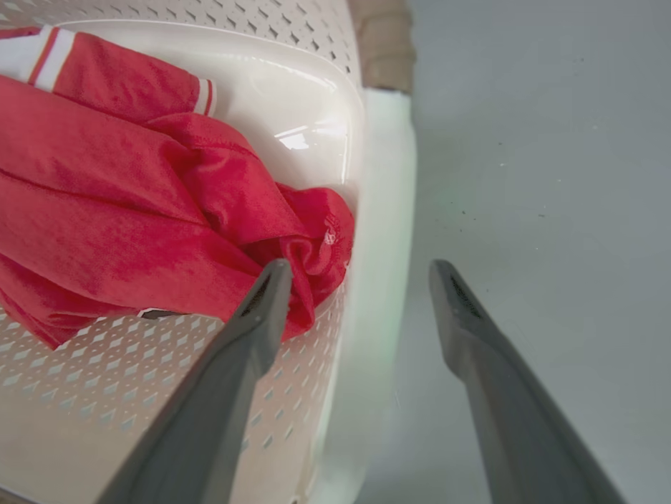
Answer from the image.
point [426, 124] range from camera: 0.212 meters
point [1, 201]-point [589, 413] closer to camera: point [1, 201]
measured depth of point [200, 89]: 0.218 meters
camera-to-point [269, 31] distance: 0.199 meters
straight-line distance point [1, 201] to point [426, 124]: 0.228 meters
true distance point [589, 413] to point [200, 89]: 0.332 meters
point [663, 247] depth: 0.200 meters
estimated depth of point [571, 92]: 0.189 meters
